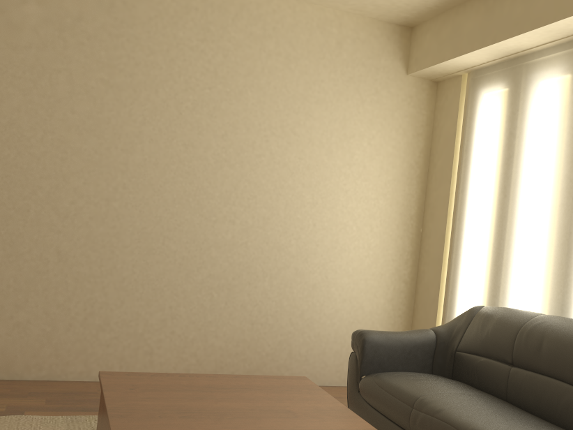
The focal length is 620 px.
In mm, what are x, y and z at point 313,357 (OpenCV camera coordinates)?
(214, 1136, 4945)

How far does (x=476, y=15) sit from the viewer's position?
434 cm

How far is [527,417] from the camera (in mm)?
3006

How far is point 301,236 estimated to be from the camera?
488cm

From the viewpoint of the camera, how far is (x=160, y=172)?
4495 mm

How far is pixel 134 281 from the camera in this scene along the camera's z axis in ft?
14.6

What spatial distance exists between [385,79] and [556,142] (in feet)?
5.36

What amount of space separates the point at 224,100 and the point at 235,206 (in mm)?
798

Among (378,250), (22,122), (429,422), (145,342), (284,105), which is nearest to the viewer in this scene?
(429,422)

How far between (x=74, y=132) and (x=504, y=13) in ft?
9.88

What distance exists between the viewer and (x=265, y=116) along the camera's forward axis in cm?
475

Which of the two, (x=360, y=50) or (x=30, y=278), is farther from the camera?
(x=360, y=50)

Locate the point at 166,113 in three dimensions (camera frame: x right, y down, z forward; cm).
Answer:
(-87, -74, 450)

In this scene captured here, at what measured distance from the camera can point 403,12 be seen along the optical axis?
4841 mm

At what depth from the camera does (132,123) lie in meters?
4.42

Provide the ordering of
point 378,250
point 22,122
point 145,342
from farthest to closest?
point 378,250 → point 145,342 → point 22,122

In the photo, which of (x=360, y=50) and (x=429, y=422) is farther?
(x=360, y=50)

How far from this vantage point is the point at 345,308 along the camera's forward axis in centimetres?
503

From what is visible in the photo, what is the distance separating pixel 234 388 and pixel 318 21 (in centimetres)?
312

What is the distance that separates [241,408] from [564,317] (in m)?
1.89

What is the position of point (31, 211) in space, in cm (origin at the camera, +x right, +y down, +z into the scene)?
(-175, -3, 420)

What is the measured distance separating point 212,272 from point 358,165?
147cm

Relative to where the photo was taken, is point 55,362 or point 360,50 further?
point 360,50
